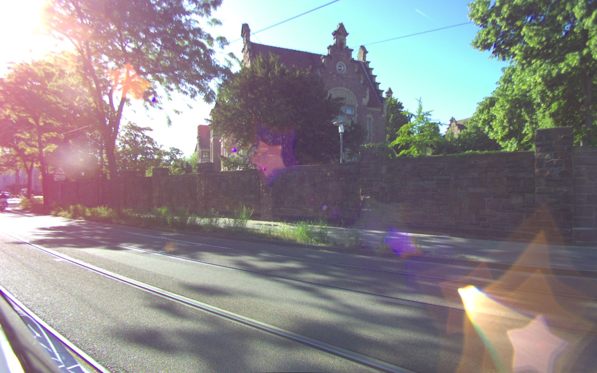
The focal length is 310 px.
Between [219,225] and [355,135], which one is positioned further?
[355,135]

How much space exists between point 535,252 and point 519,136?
993cm

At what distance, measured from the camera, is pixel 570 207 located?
23.9 feet

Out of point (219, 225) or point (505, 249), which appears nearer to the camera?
point (505, 249)

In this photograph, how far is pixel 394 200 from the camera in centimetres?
1002

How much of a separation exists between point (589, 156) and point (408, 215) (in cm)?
441

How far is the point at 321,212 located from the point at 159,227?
656 cm

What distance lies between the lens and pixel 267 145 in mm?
20655

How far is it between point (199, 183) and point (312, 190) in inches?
285

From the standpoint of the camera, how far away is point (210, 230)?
11096 millimetres

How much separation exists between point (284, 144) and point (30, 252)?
50.8 ft

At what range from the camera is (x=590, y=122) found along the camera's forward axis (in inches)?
549

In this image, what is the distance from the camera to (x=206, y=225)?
444 inches

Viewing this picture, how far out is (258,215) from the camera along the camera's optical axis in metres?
13.7

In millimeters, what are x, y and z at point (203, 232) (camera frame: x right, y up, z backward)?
(-3099, -1578, -10635)

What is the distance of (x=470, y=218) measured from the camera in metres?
8.66

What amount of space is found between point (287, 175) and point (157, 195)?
10467 mm

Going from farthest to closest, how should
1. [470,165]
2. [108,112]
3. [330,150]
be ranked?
[330,150] → [108,112] → [470,165]

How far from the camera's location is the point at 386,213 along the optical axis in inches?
402

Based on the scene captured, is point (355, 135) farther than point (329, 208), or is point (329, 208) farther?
point (355, 135)

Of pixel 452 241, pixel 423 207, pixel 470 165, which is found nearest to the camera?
pixel 452 241

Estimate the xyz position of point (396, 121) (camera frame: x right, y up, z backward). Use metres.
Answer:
(20.72, 12.61, -62.47)

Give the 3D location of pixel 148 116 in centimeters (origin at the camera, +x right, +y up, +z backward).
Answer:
(-946, 437, -2017)
